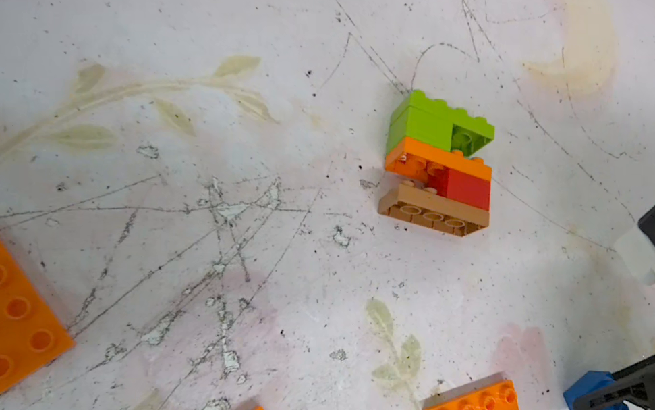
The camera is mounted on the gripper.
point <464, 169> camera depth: 277 mm
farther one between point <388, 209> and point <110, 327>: point <388, 209>
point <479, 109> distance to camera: 335 mm
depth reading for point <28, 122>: 251 mm
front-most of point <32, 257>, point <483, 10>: point <32, 257>
